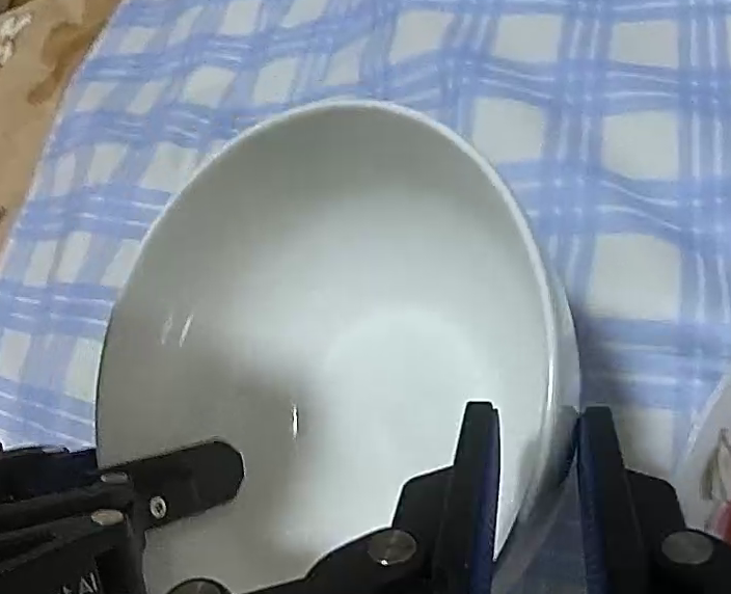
Input: How far is point <378, 341> from me, looking through this camera?
A. 0.190 m
B. 0.368 m
Output: A.
Input: How far is point <467, 65> from me, looking through this camera?
A. 0.545 m
B. 0.256 m
Output: B.
Input: How far is point <268, 209> from me, looking through this camera?
A. 0.338 m
B. 0.101 m
C. 0.185 m
Output: C.
Input: How far is point <348, 322> from me, looking through this camera?
A. 0.091 m
B. 0.195 m
Output: B.
Input: How far is point <696, 198> from me, looking through this camera?
A. 0.361 m
B. 0.192 m
Output: B.
Input: How far is point <615, 397> from me, looking through this camera?
A. 0.322 m
B. 0.183 m
Output: B.
Input: In this photo, does point <333, 431> lie less than 0.37 m from the point the shot was taken from?
A. No
B. Yes
Output: B.
Input: Measure the straight-line distance from point <333, 431> to point <615, 397>.
A. 0.181 m
B. 0.125 m
C. 0.060 m
D. 0.087 m
Output: D.
